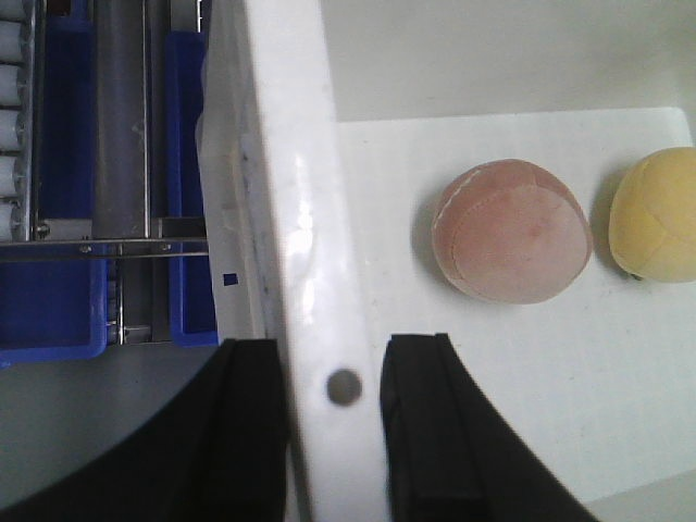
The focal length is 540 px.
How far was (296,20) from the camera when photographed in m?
0.112

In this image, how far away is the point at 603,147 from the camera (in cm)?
38.9

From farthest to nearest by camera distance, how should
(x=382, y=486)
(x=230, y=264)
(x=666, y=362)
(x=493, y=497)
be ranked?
1. (x=666, y=362)
2. (x=230, y=264)
3. (x=382, y=486)
4. (x=493, y=497)

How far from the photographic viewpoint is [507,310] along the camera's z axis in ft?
1.124

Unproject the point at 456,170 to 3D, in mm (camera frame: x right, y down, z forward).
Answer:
(79, -43, 349)

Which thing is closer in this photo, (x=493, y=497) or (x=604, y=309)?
(x=493, y=497)

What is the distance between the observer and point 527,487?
6.8 cm

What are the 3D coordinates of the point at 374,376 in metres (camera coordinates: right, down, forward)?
(0.007, 0.025, 0.094)

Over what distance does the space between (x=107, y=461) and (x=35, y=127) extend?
1.227ft

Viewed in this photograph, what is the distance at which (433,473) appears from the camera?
7.1 centimetres

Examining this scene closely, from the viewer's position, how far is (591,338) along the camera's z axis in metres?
0.363

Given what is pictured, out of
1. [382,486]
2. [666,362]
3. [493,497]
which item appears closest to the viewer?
[493,497]

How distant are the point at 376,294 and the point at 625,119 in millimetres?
239

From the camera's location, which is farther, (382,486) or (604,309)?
(604,309)

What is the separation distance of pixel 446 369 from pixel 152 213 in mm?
308

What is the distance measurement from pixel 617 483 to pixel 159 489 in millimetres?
372

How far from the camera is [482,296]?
1.004 ft

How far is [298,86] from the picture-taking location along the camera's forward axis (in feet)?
0.353

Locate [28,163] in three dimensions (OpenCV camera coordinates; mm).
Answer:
(-206, -49, 364)

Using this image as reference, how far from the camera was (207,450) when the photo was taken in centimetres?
7.6

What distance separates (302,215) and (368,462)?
4.5cm

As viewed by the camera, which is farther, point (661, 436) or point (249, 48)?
point (661, 436)
